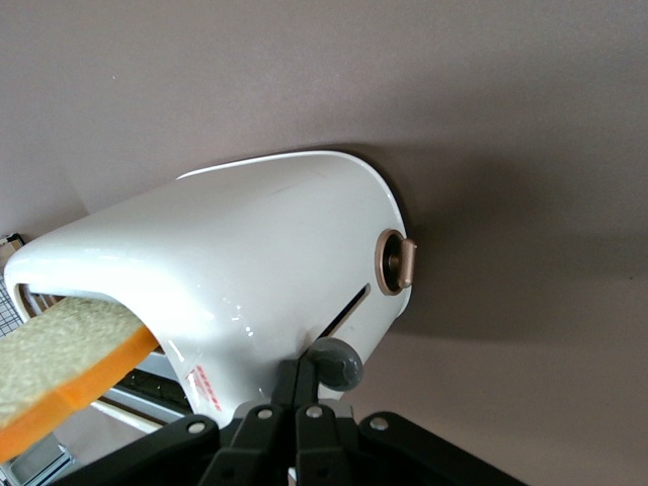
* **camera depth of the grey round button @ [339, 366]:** 15 cm
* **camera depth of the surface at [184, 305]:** 15 cm
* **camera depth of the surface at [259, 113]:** 29 cm
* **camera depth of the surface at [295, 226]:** 18 cm
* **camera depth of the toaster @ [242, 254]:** 16 cm
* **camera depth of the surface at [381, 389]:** 35 cm
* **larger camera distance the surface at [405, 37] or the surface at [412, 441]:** The surface at [405, 37]
